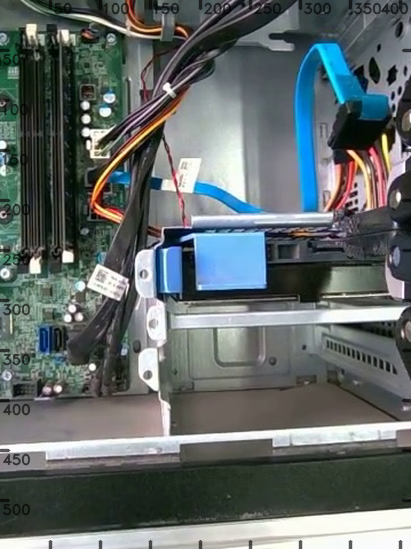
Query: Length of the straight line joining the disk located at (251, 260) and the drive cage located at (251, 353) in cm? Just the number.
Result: 16.8
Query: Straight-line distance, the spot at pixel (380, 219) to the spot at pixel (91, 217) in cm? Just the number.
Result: 18.7
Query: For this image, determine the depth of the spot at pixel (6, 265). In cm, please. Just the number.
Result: 29.0
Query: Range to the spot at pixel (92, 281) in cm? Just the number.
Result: 22.3
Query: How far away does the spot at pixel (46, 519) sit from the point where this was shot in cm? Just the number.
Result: 14.1
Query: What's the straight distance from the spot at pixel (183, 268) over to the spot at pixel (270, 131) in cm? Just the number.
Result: 20.2
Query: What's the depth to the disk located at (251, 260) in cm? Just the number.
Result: 16.7
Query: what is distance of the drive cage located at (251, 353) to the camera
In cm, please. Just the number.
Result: 32.2
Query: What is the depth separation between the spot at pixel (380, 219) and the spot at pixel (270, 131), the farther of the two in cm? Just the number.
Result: 19.3
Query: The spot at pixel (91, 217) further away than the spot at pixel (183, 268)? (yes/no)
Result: Yes.
